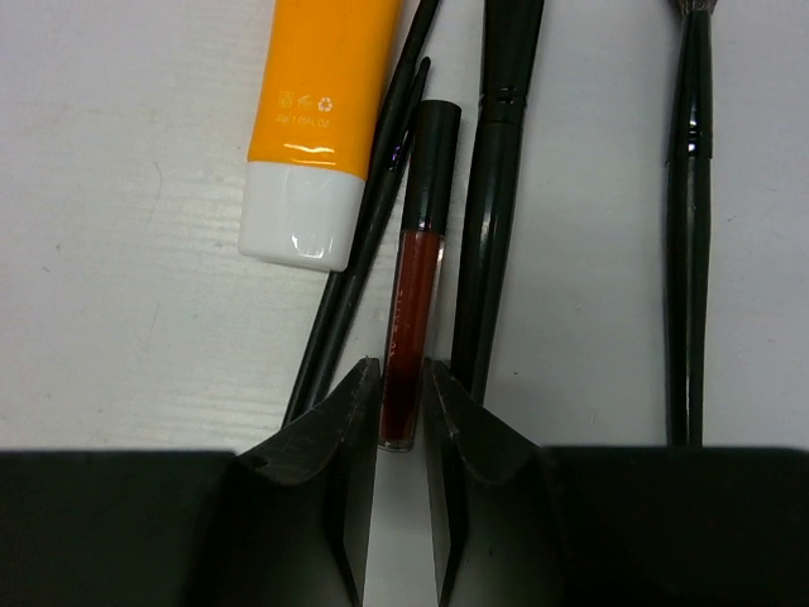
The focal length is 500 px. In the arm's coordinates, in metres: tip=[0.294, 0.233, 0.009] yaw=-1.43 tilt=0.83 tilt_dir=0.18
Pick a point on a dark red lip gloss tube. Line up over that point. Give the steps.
Dark red lip gloss tube: pixel (425, 209)
Spot straight below the gripper: (400, 371)
Gap right in the image ≈ 0.008 m
Gap up in the image ≈ 0.047 m
Image right, in the arm's axes = (cos(yaw), sin(yaw)) = (cos(-1.43), sin(-1.43)) = (0.140, -0.990)
Image up, in the arm's axes = (-sin(yaw), cos(yaw)) = (0.990, 0.140)
Move = gap right * image right + gap up * image up = 0.008 * (0.140, -0.990) + 0.047 * (0.990, 0.140) = (0.048, -0.001) m
New position = tip + move = (0.294, 0.233) + (0.048, -0.001) = (0.342, 0.232) m
Distance to move = sqrt(0.048^2 + (-0.001)^2) = 0.048 m
Lined up before moving (within 0.02 m)? 0.048 >= 0.02, so no
